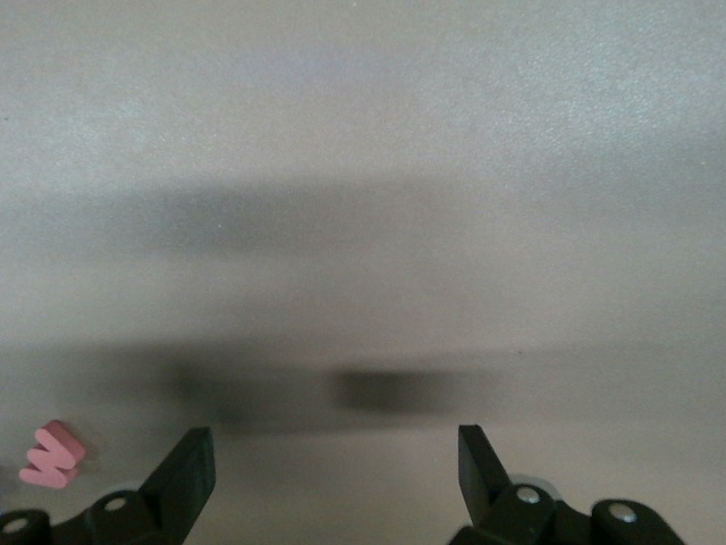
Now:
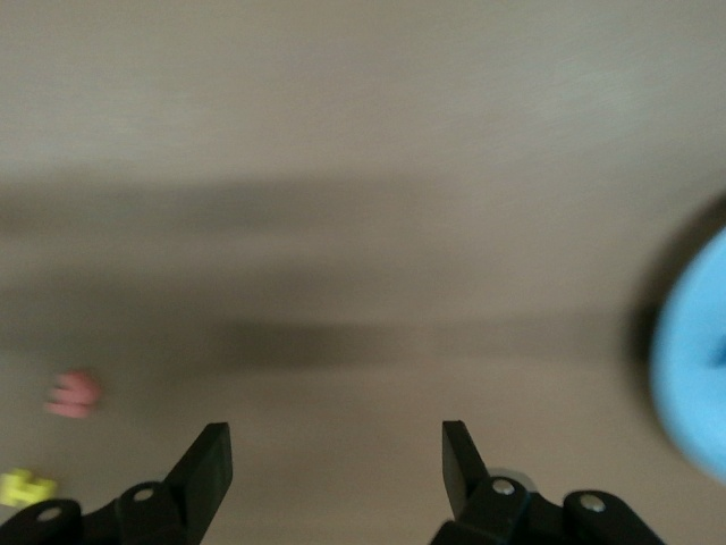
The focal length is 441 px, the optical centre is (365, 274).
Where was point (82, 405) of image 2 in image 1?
[62, 471]
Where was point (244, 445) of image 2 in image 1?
[287, 521]
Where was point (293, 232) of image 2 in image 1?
[362, 224]
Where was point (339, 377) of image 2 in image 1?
[424, 428]
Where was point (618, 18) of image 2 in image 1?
out of view
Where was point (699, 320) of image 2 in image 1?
out of view
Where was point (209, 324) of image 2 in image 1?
[238, 358]
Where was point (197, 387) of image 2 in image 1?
[223, 445]
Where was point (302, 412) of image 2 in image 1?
[369, 477]
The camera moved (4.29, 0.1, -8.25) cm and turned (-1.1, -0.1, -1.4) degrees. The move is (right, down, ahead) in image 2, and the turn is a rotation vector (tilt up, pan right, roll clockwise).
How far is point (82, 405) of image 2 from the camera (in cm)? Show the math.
In image 1: (62, 471)
Lens distortion: small
With the camera's turn undone = (62, 471) rotated by (1.1, 0.1, 1.4) degrees = (61, 453)
Parallax in y = 453 - 405 = 48 px
Pixels from centre = 453 - 274 = 179 px
Depth = (focal length · move down - pixels from centre · move ahead) / parallax = (441 · 0.1 - 179 · (-8.25)) / 48 = (44.1 - (-1476.75)) / 48 = 1520.85 / 48 = 31.7 cm
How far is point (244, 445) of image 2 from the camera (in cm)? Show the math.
In image 1: (287, 521)
Lens distortion: small
With the camera's turn undone = (287, 521) rotated by (1.1, 0.1, 1.4) degrees = (283, 508)
Parallax in y = 508 - 445 = 63 px
Pixels from centre = 508 - 274 = 234 px
Depth = (focal length · move down - pixels from centre · move ahead) / parallax = (441 · 0.1 - 234 · (-8.25)) / 63 = (44.1 - (-1930.5)) / 63 = 1974.6 / 63 = 31.3 cm
